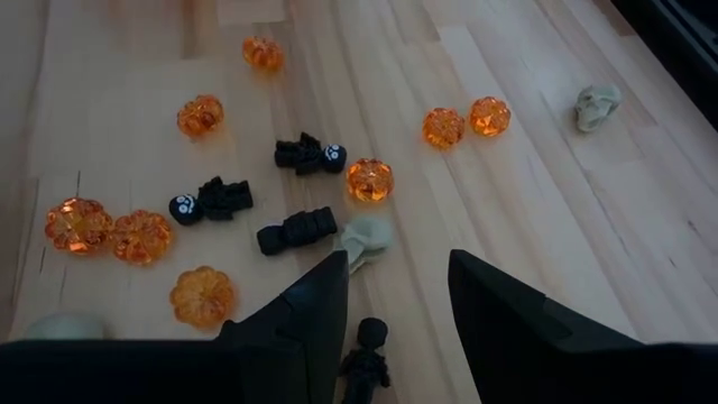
What is the Euclidean distance from the gripper fingertips to the Halloween decoration at (305,226)? 6.1 cm
